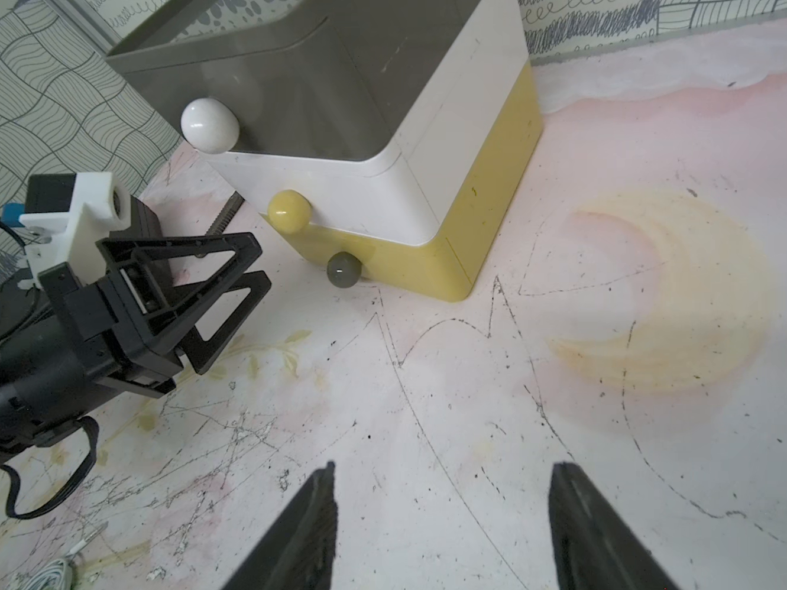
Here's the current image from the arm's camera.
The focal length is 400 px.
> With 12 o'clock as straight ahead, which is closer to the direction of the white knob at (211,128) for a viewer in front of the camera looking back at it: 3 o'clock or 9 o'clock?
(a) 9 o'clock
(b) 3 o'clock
b
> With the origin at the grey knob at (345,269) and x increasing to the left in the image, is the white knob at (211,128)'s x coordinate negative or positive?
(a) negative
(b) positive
b
